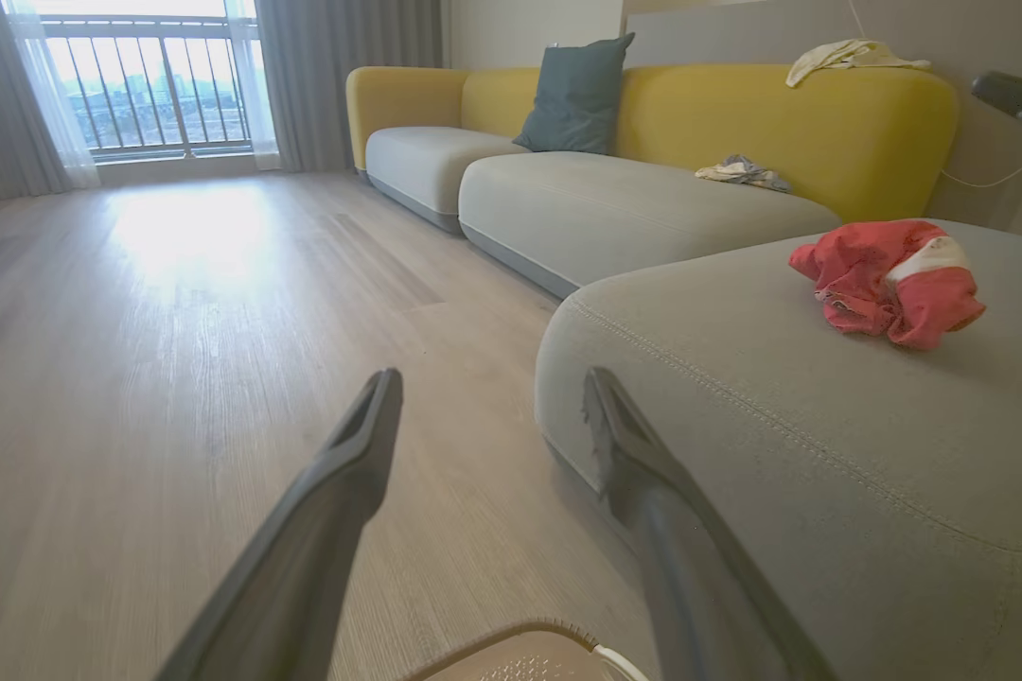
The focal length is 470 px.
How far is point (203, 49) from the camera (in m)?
2.90
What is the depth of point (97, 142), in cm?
278.8
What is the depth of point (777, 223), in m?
1.02
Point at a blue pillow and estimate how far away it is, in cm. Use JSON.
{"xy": [573, 116], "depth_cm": 176.8}
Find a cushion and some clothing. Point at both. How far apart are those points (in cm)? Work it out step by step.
Cushion: pixel (902, 469), depth ≈ 34.0 cm
Clothing: pixel (889, 272), depth ≈ 44.9 cm
Gap in the image plane ≈ 18.1 cm
Depth gap = 44.9 - 34.0 = 10.9 cm
Total distance = √(gap in the image plane² + depth gap²) = √(18.1² + 10.9²) = 21.1 cm
